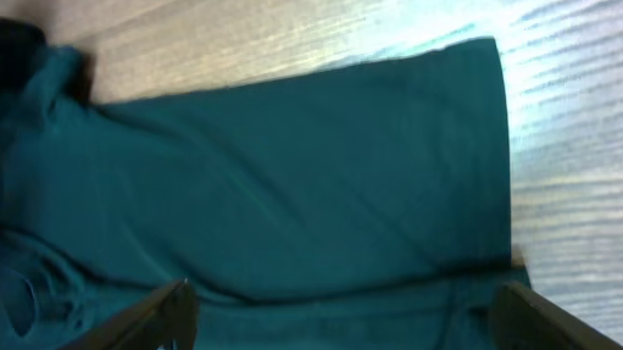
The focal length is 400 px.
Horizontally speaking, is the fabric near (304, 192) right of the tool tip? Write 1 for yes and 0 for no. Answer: 0
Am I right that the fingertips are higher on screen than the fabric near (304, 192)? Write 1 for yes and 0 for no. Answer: 0.
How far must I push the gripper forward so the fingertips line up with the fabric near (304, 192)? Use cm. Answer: About 20.9 cm along the axis.
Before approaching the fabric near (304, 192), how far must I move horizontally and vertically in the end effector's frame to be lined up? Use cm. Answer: The gripper should go 3.3 cm left and 8.9 cm down.
